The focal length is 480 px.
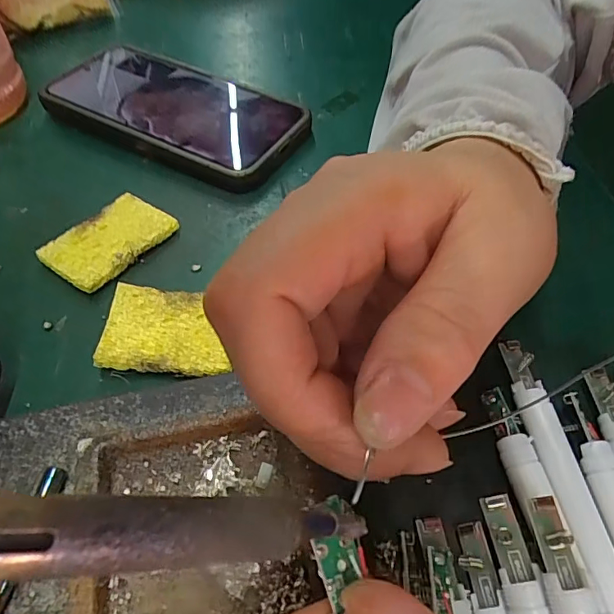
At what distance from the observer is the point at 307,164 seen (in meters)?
0.271

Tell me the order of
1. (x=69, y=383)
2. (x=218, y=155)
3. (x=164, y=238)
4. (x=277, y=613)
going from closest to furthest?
(x=277, y=613)
(x=69, y=383)
(x=164, y=238)
(x=218, y=155)

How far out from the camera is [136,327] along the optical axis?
0.638 feet

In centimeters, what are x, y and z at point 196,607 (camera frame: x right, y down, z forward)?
(-3.2, 8.8, 13.9)

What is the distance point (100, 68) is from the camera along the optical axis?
0.305 meters

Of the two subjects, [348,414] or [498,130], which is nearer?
[348,414]

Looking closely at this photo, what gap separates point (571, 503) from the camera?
154 mm

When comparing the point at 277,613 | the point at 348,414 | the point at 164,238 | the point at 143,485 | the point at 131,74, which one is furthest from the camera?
the point at 131,74

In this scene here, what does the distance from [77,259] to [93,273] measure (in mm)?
14

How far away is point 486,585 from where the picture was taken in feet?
0.455

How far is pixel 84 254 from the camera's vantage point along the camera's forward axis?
0.717 ft

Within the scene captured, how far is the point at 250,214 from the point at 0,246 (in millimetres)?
123

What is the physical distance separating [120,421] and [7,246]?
0.126m

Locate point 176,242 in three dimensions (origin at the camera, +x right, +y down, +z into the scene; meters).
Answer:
(-0.064, -0.031, 0.232)

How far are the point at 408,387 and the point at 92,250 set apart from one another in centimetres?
18.0

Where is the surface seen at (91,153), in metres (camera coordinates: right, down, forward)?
(-0.126, -0.090, 0.278)

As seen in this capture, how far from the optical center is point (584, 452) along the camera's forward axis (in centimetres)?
16.1

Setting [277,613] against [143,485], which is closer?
[277,613]

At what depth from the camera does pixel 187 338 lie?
19.3cm

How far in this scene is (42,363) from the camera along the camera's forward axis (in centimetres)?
19.2

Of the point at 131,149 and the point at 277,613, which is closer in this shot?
the point at 277,613

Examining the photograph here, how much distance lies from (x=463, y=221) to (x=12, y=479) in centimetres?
15.7

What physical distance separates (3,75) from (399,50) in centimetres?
23.5
